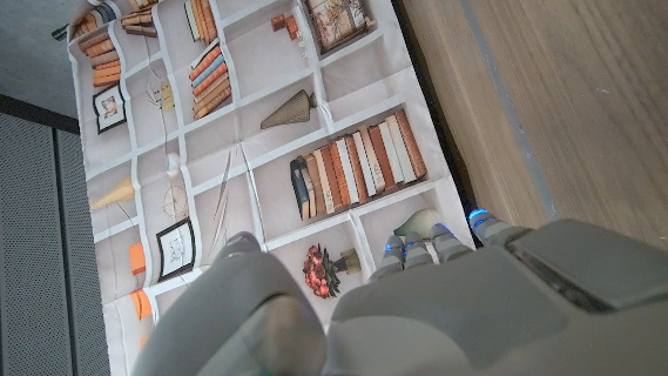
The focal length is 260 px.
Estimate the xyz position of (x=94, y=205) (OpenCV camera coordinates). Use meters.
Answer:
(-0.591, 0.041, 0.678)

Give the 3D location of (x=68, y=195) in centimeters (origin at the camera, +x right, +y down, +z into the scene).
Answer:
(-111.2, 3.3, 116.0)

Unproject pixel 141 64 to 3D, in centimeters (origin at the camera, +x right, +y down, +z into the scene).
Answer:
(-48.8, -28.9, 70.6)

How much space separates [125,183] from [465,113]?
75.9cm

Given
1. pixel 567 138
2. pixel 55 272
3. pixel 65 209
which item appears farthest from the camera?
pixel 65 209

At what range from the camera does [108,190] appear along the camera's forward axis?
67.2 cm

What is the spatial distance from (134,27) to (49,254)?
2.935ft

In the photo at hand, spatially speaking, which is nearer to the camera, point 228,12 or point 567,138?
point 567,138

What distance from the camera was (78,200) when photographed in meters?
1.172

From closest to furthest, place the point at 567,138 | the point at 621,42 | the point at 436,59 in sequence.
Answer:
1. the point at 621,42
2. the point at 567,138
3. the point at 436,59

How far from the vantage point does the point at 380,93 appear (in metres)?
0.505

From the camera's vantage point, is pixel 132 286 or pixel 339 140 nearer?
pixel 339 140

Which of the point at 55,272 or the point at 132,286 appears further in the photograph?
the point at 55,272

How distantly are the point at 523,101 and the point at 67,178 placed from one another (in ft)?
5.316

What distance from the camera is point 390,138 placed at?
1.604 feet

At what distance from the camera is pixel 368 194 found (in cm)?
47.9

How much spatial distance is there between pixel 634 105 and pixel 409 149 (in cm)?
34.3

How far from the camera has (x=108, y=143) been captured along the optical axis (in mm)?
699

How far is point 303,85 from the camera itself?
579mm

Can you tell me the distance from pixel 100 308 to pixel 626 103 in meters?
1.513

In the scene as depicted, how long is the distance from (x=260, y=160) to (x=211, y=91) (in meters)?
0.220

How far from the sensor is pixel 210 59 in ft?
2.153

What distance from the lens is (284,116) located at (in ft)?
1.863
